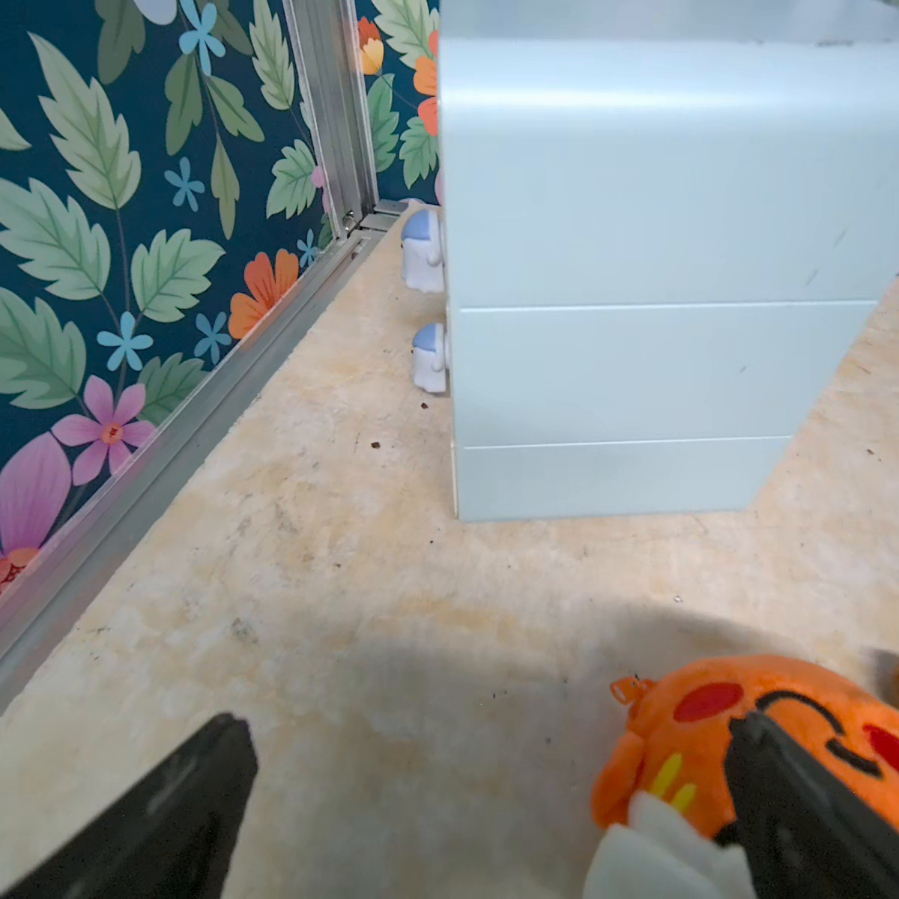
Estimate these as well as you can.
Prompt: Is the orange pumpkin plush at (816, 684) less than 22 cm away from the gripper tips or not? Reply YES or NO.
Response: YES

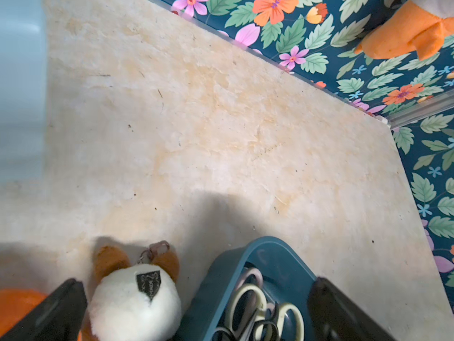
Prompt: Is the brown-and-white plush at (135, 304) less than 4.4 cm away from the gripper tips or not? Reply YES or NO.
Response: NO

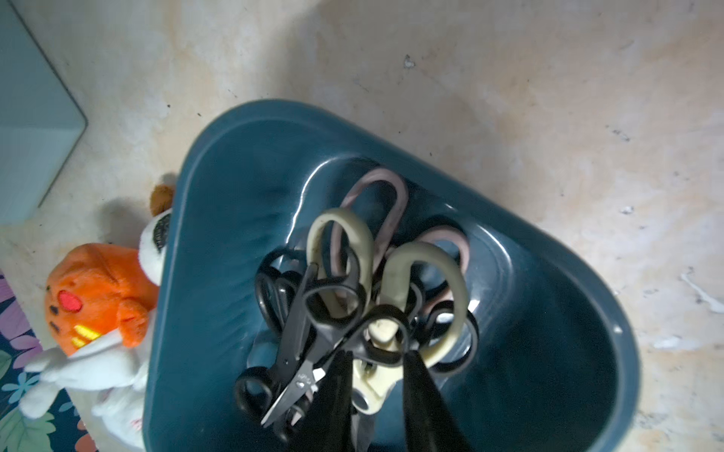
Prompt: Is the scissors at (291, 341) less than 10 cm away from the gripper tips or not? Reply YES or NO.
Response: YES

